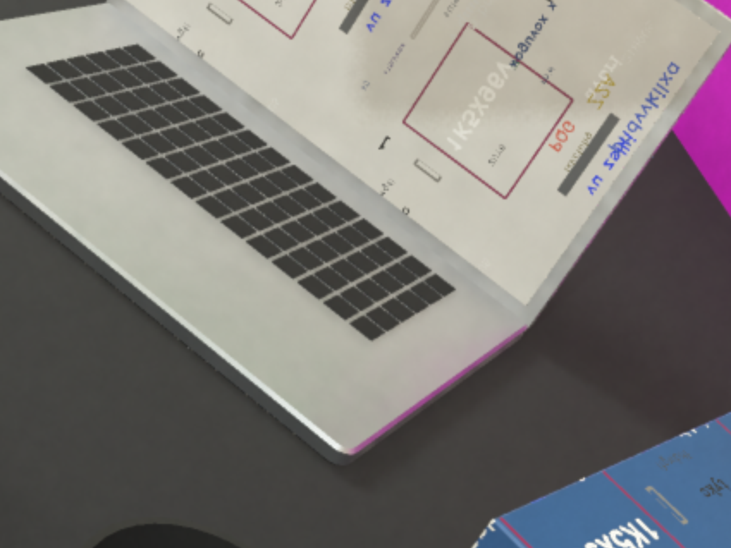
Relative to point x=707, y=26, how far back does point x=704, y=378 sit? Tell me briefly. It's 5.6 inches deeper.
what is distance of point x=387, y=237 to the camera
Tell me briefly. Approximately 38.6 inches.
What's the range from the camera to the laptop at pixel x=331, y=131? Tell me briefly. About 39.9 inches from the camera.
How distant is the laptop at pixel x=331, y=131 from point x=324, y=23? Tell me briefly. Estimated: 2.7 inches.
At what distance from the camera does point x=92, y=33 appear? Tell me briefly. 40.0 inches.
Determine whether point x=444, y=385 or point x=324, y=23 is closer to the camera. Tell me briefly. Point x=444, y=385, it seems.
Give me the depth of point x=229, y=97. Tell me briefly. Looks like 40.8 inches.
